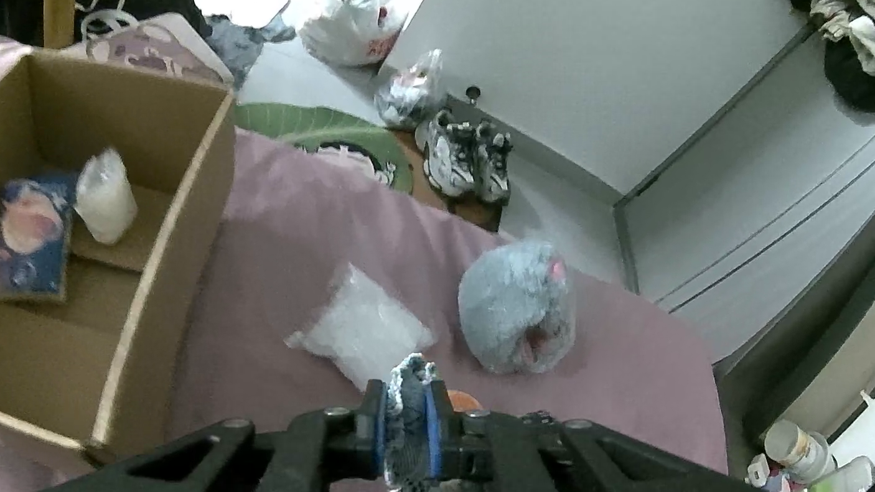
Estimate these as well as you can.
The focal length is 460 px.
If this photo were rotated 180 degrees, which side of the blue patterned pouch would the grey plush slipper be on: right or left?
left

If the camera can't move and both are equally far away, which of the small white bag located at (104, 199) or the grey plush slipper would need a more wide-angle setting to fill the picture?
the grey plush slipper

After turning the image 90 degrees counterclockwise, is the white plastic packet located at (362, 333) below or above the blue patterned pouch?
above

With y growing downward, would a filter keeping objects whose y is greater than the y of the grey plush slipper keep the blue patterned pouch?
no

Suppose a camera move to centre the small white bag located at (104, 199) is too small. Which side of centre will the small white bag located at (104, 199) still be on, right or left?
left

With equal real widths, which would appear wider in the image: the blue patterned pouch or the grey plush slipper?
the blue patterned pouch

